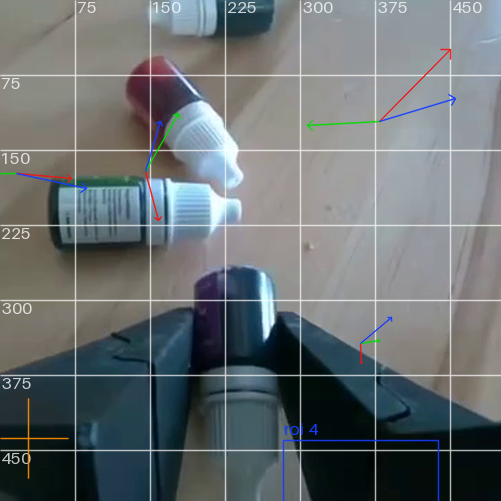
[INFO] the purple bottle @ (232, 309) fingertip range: 1.4 cm
